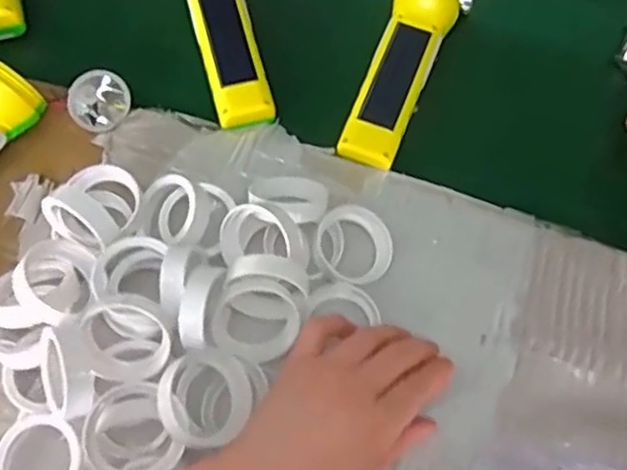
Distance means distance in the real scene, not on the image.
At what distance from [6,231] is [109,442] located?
0.165m

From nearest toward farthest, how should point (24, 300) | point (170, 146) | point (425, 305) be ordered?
point (24, 300) → point (425, 305) → point (170, 146)

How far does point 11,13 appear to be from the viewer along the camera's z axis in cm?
50.1

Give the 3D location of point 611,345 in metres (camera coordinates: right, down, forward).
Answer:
(0.197, 0.073, 0.423)

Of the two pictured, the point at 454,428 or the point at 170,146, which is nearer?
the point at 454,428

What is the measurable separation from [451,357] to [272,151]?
190mm

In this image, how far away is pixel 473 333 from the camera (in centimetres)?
42.7

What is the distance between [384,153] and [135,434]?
0.245m

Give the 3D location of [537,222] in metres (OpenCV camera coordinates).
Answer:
(0.161, -0.009, 0.461)

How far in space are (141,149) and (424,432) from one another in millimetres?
277

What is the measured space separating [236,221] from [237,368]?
9.5 centimetres

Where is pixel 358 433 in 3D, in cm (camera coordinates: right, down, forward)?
(2.3, 10.2, 33.7)

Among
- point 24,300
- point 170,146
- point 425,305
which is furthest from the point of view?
point 170,146

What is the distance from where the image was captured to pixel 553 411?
410 millimetres

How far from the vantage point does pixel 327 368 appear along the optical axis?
0.367 meters

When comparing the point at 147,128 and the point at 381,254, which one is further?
the point at 147,128

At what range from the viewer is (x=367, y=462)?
0.344m

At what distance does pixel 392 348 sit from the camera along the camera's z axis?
1.263 ft

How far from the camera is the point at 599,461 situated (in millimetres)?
394

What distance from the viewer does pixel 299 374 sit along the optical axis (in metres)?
0.370

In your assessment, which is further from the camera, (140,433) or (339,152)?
(339,152)

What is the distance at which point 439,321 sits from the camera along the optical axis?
1.413ft

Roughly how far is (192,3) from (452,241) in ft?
0.863
